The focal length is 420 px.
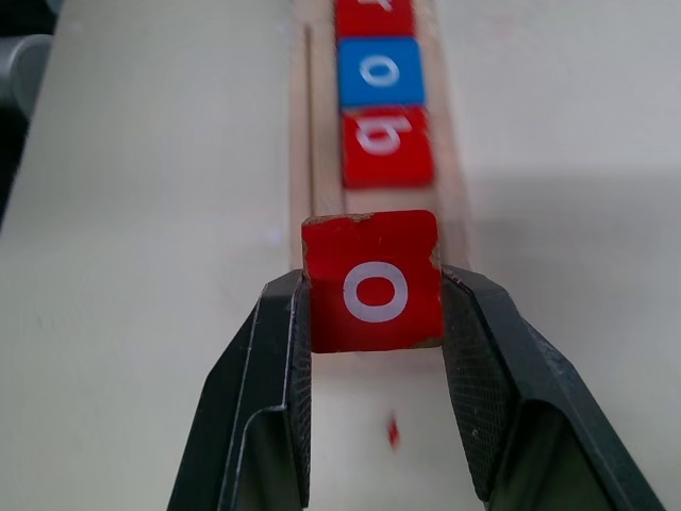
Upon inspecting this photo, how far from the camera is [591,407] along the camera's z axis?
0.058m

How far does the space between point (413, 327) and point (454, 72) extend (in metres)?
0.109

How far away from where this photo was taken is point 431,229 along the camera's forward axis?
9.8cm

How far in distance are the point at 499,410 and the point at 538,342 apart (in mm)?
13

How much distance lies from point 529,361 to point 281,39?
15.9 centimetres

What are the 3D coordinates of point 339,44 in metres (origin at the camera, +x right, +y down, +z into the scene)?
(0.002, -0.081, 0.161)

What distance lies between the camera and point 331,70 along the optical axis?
0.161 m

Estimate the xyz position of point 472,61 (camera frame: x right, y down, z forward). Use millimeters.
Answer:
(53, -74, 160)

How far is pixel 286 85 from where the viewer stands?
0.164m

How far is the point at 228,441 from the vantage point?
0.184ft

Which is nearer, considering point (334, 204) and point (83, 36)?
point (334, 204)

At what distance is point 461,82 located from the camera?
157 mm

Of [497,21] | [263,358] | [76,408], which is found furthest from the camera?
[497,21]

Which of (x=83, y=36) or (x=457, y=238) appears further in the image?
(x=83, y=36)

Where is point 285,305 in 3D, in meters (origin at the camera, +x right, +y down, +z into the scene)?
(-0.010, 0.010, 0.080)

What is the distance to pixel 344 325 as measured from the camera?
9.7 centimetres

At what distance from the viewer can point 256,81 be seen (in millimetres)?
166

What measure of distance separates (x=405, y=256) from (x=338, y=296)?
0.018 metres

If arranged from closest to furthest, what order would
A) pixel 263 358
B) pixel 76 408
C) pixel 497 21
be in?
pixel 263 358, pixel 76 408, pixel 497 21

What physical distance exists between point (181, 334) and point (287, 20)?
13.3cm

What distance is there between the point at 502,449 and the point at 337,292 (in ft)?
0.158

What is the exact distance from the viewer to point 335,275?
0.099 metres
